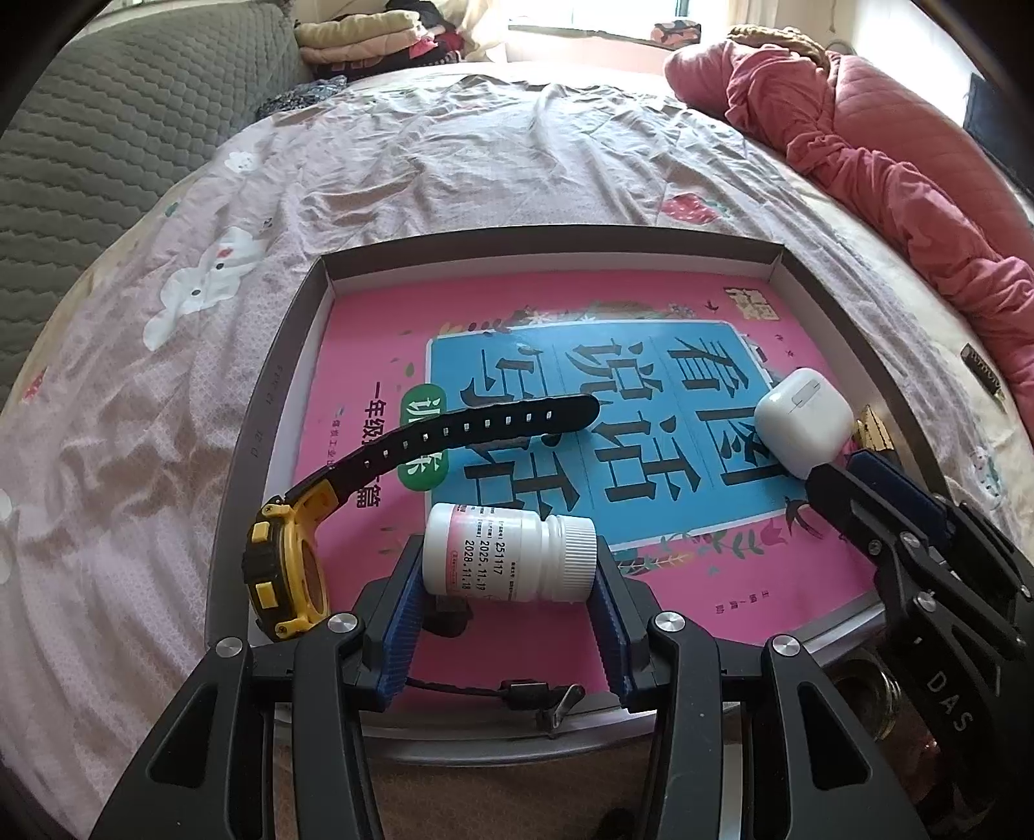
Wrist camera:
**Question:** What's the grasp width for the pill bottle seen at [479, 552] in centimetres?
**Answer:** 2.4 centimetres

**Question:** So how long's the pill bottle seen at [479, 552] in centimetres?
**Answer:** 4.5 centimetres

